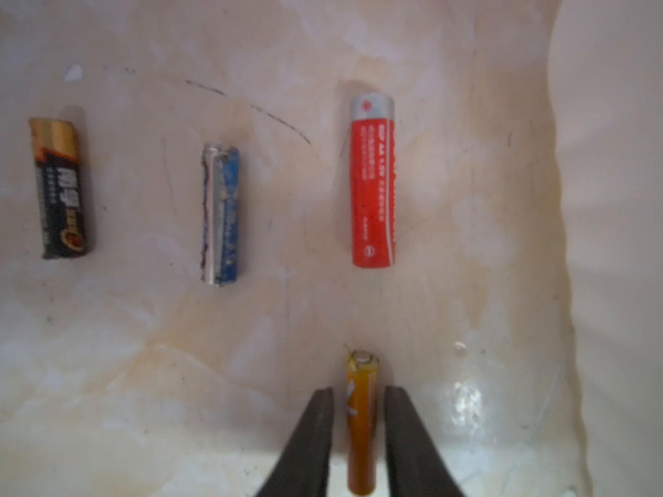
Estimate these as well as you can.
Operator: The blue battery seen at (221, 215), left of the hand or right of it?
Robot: Going by the photo, left.
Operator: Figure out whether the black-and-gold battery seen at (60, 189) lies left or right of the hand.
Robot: My answer: left.
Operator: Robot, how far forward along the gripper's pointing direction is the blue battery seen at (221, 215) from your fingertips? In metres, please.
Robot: 0.021 metres in the pointing direction.
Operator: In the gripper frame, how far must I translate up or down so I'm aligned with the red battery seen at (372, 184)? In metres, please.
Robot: The up/down offset of the red battery seen at (372, 184) from the tool axis, in the gripper frame, is 0.066 metres up.
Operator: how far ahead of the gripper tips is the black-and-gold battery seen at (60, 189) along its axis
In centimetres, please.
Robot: I'd say 2.7 centimetres.
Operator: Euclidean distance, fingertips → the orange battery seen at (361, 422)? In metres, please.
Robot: Looks like 0.006 metres.
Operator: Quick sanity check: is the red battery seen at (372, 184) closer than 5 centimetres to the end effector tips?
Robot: no
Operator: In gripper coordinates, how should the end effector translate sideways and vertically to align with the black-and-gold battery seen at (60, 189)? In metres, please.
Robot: The gripper should go 0.097 metres to the left and 0.062 metres up.
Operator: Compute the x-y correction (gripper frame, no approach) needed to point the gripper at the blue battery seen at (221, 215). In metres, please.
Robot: The sideways and vertical offset from the gripper's axis to the blue battery seen at (221, 215) is 0.042 metres to the left and 0.056 metres up.
